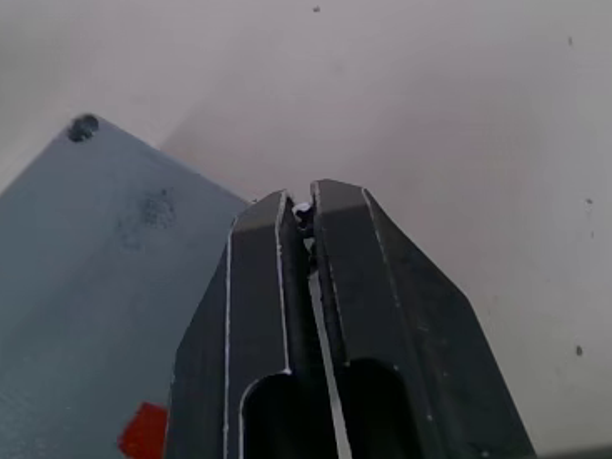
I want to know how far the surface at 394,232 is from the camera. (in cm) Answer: 8.2
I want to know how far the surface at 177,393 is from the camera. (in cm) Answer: 7.1
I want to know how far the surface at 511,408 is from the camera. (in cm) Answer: 6.5
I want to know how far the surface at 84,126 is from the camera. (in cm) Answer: 13.3
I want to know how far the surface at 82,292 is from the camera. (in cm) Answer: 11.3
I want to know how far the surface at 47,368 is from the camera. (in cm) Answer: 10.6
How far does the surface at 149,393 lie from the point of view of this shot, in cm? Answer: 10.3
